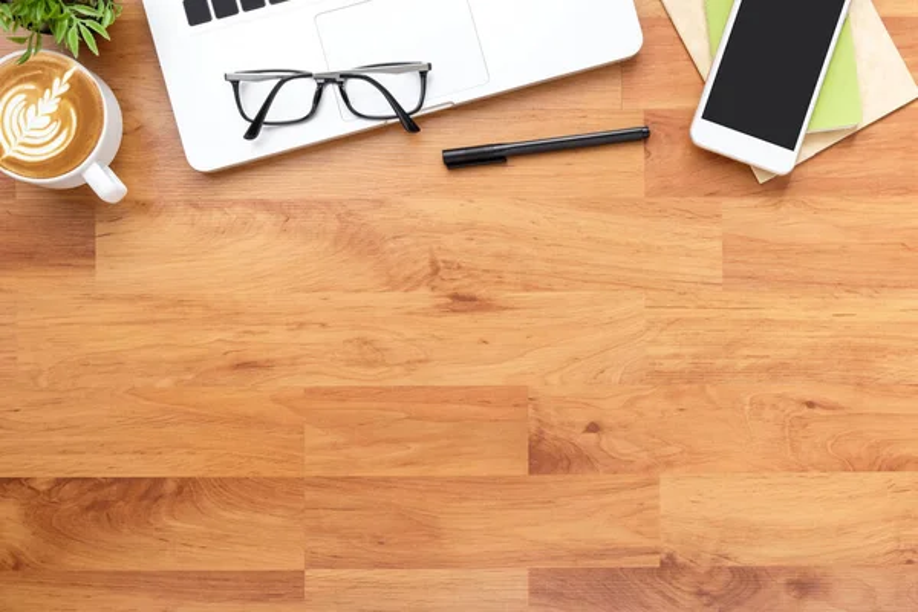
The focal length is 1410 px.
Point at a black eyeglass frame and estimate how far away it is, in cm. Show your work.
Pixel: (320, 89)
Endpoints: (234, 95), (426, 87)
Span in the image = √((426 − 234)² + (95 − 87)²) = 192 px
Real span ≈ 12.8 cm
Depth = focal length × real span / span in the image = 1410 × 12.8 / 192 = 94.0 cm
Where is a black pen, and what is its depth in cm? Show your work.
Pixel: (537, 147)
Endpoints: (444, 159), (649, 132)
Span in the image = √((649 − 444)² + (159 − 132)²) = 207 px
Real span ≈ 14.3 cm
Depth = focal length × real span / span in the image = 1410 × 14.3 / 207 = 97.4 cm
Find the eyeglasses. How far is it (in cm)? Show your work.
Pixel: (311, 86)
Endpoints: (236, 98), (426, 89)
Span in the image = √((426 − 236)² + (98 − 89)²) = 190 px
Real span ≈ 12.9 cm
Depth = focal length × real span / span in the image = 1410 × 12.9 / 190 = 95.7 cm
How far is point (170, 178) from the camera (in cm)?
97.9
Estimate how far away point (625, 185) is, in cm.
98.0
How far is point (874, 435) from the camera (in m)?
0.99
